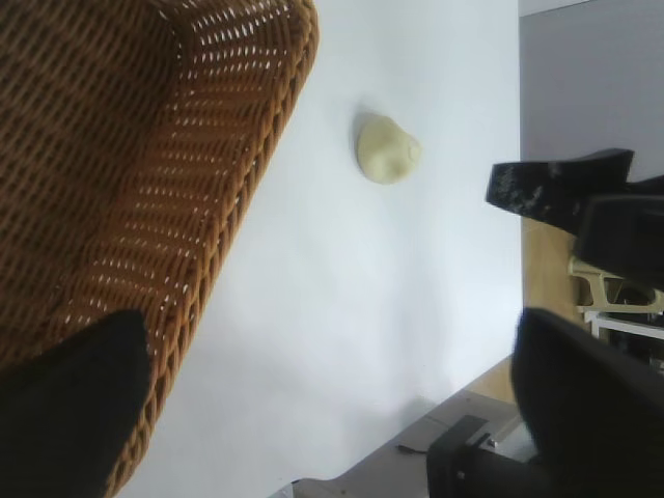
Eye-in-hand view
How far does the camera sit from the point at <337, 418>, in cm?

49.8 cm.

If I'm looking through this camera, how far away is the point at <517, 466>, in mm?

Its depth is about 578 mm.

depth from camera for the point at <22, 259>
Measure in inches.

It's 11.0 in away.

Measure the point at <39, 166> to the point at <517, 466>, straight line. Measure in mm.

My estimate is 537 mm.

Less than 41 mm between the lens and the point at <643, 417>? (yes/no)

no

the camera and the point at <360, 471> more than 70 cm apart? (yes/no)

no

